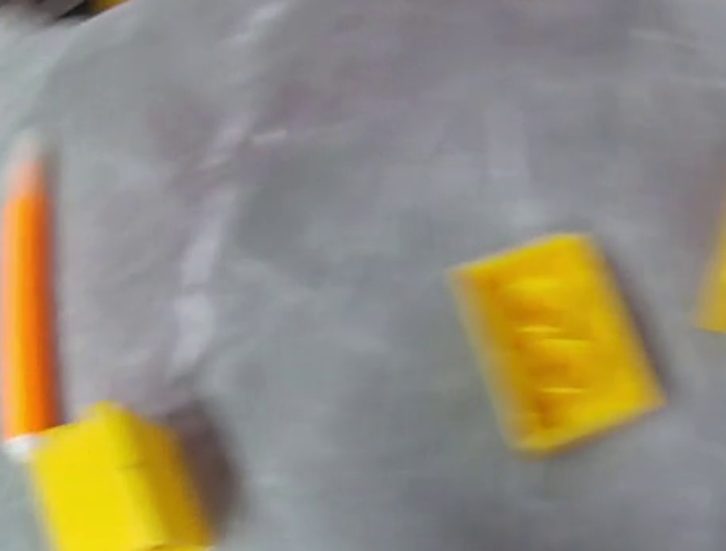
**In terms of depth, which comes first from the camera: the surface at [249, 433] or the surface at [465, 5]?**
surface at [249, 433]

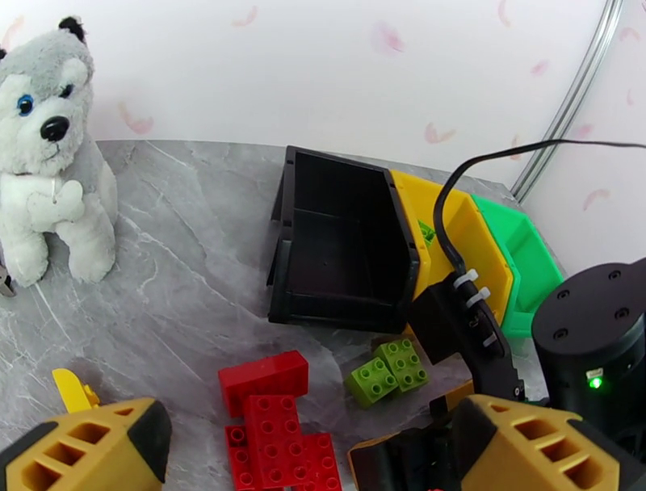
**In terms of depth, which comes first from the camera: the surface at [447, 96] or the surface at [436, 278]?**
surface at [436, 278]

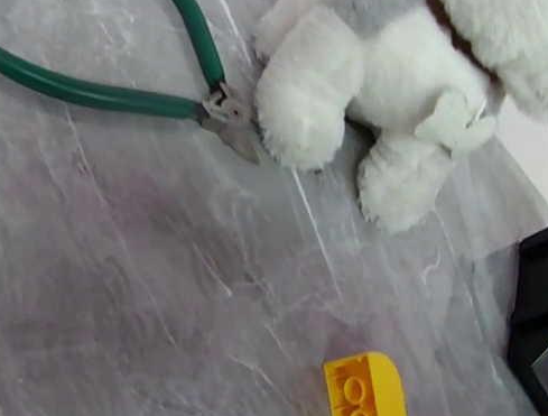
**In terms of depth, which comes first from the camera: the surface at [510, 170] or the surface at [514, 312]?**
surface at [514, 312]

